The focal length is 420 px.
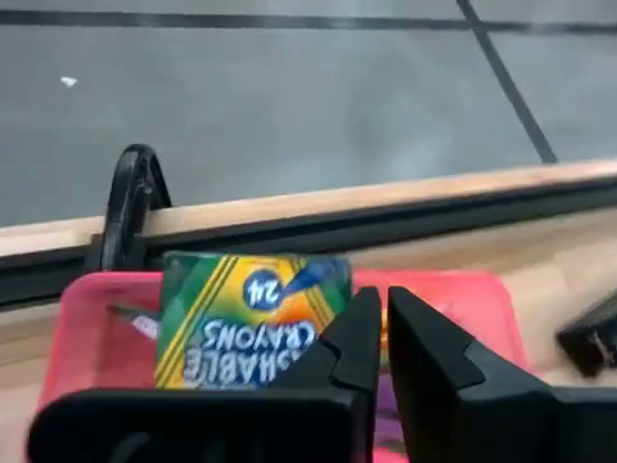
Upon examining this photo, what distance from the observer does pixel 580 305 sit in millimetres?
247

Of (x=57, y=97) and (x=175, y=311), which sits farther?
(x=57, y=97)

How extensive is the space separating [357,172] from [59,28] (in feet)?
3.548

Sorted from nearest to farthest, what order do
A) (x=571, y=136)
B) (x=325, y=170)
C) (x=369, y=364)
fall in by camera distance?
1. (x=369, y=364)
2. (x=325, y=170)
3. (x=571, y=136)

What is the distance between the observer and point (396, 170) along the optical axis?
4.604 ft

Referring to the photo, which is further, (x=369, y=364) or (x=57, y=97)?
(x=57, y=97)

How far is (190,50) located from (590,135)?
1.640 metres

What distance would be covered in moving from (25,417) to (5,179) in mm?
1215

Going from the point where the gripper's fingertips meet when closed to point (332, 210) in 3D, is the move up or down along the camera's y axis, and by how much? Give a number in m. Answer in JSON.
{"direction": "up", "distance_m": 0.032}

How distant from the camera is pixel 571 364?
228mm

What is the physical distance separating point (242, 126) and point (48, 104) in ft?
1.818

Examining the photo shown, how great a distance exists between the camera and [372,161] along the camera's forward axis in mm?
1405

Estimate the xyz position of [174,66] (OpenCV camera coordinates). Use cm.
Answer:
(-44.7, -55.6, 145.0)

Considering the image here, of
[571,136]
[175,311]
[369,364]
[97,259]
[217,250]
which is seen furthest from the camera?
[571,136]

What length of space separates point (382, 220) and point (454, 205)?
52mm

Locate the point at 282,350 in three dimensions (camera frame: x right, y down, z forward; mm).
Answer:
(-10, 45, 160)

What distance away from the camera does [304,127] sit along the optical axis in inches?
56.04

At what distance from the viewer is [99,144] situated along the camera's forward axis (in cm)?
126.0

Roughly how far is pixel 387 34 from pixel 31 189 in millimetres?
1408

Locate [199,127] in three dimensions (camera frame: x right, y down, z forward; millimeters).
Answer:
(-337, -325, 1351)

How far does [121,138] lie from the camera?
1.285 meters

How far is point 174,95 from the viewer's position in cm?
139.3

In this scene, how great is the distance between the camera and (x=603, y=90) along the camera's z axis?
6.008 feet

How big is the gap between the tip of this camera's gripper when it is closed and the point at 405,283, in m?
0.119

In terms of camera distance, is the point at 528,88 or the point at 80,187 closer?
the point at 80,187

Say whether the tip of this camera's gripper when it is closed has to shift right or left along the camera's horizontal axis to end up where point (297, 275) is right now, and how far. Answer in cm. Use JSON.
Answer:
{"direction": "left", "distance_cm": 2.5}

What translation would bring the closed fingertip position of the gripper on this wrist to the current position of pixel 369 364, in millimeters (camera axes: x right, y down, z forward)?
(-12, 1, -43)
